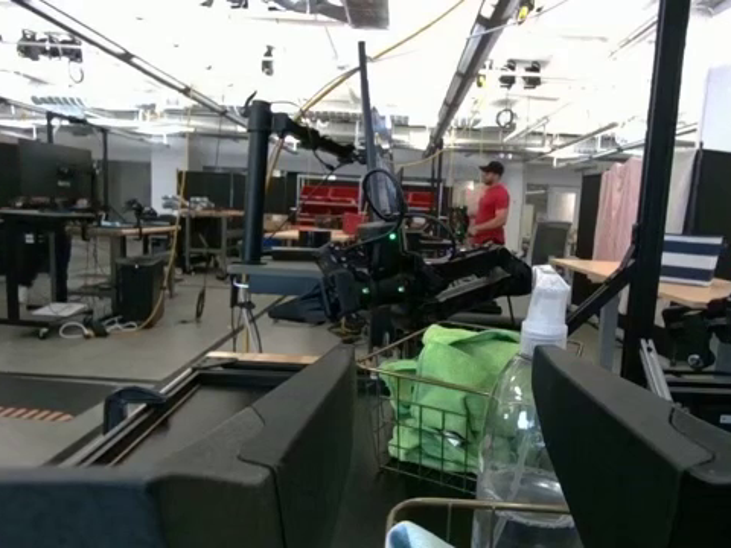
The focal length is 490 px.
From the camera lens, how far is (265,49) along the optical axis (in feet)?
17.465

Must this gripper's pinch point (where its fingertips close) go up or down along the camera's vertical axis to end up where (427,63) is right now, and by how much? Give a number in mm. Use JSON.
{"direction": "up", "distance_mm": 2186}

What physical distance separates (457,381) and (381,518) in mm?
153

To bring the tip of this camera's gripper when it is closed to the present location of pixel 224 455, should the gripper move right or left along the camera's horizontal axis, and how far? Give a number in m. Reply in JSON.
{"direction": "left", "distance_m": 0.035}

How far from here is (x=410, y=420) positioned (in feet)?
1.812

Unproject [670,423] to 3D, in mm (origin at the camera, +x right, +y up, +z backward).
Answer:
(42, -21, -65)

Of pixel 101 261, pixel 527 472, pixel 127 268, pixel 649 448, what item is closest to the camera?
pixel 649 448

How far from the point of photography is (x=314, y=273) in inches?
45.72

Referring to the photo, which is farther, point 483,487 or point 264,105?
point 264,105

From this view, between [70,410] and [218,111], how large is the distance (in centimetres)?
390.3

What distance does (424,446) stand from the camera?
550 millimetres

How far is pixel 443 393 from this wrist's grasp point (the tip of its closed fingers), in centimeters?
42.6

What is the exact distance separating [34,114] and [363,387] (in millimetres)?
6557

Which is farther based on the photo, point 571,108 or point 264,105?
point 571,108

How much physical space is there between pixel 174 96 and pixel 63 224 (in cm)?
209.4

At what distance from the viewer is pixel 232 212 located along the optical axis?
592.3 centimetres

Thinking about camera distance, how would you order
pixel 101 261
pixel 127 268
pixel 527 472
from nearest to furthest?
pixel 527 472, pixel 127 268, pixel 101 261

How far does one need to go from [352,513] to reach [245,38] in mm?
5701

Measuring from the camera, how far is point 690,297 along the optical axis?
7.062 ft

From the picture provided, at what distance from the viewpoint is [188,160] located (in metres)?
5.935

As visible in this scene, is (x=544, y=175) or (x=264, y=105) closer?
(x=264, y=105)

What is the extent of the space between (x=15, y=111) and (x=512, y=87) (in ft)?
18.272

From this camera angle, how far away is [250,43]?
537.3 centimetres

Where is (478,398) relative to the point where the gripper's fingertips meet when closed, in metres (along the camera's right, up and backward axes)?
(0.098, -0.106, -0.386)

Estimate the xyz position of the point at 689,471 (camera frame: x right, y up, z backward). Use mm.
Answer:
(38, -23, -54)

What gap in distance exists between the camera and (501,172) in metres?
5.330

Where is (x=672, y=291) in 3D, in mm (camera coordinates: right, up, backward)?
(1496, -85, -2287)
